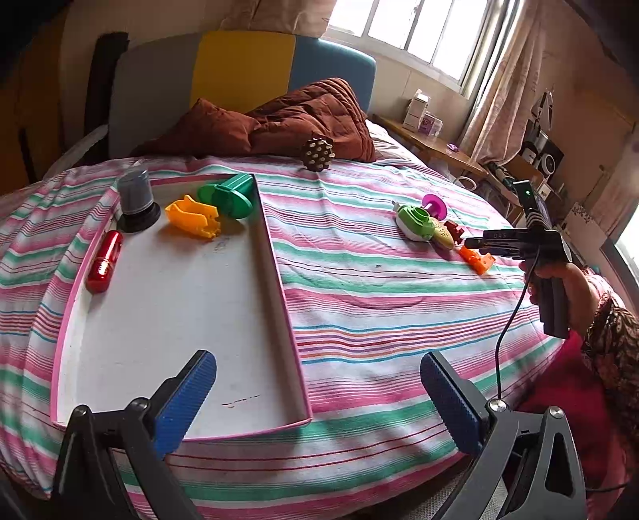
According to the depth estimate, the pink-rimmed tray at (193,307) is 18.8 centimeters from the camera.
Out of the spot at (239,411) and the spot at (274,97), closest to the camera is the spot at (239,411).
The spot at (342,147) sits 47.8 centimeters from the camera.
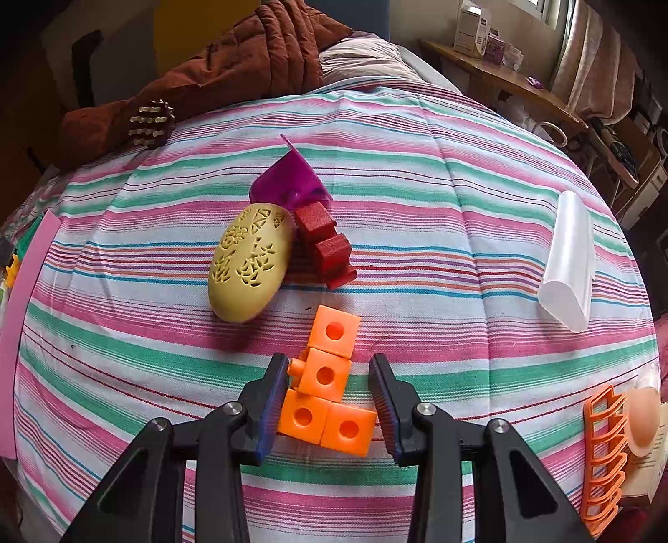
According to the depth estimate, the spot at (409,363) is 12.3 centimeters from the camera.
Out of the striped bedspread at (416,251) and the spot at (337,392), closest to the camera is the spot at (337,392).
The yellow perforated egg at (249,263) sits 12.2 centimeters from the camera.
